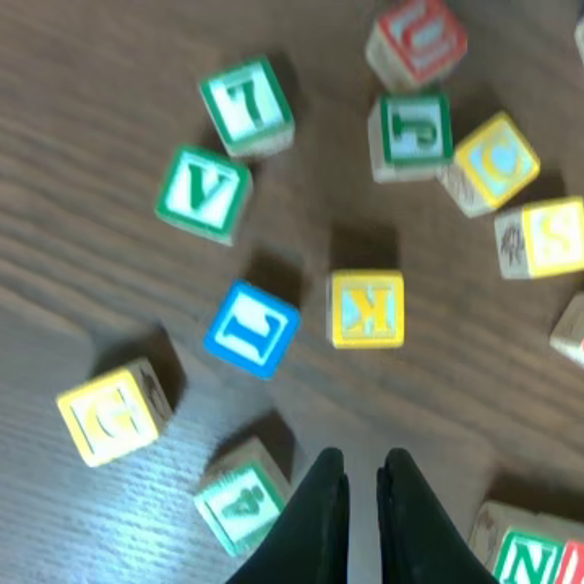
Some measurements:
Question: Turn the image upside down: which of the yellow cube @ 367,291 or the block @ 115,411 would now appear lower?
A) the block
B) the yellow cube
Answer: B

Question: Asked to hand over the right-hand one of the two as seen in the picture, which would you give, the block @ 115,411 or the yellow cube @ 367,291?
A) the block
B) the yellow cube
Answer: B

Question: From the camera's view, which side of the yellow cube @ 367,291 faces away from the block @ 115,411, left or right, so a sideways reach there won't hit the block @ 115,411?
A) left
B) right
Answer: B

